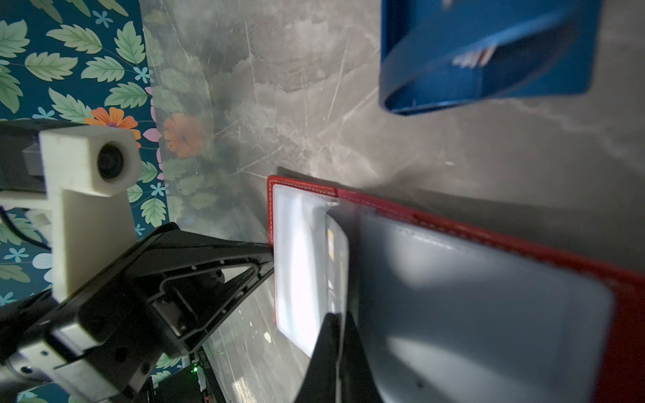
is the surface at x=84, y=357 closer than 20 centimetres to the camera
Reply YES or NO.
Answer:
YES
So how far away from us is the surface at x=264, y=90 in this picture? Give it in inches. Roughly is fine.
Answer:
The camera is 6 inches from the surface at x=264, y=90.
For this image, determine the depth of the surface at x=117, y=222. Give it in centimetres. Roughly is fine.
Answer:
Depth: 14 centimetres.
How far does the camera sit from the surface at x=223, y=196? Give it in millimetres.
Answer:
About 217 millimetres from the camera.
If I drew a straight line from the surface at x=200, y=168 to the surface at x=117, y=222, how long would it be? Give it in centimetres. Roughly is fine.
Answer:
They're about 12 centimetres apart.
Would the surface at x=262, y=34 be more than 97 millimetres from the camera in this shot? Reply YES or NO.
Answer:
YES
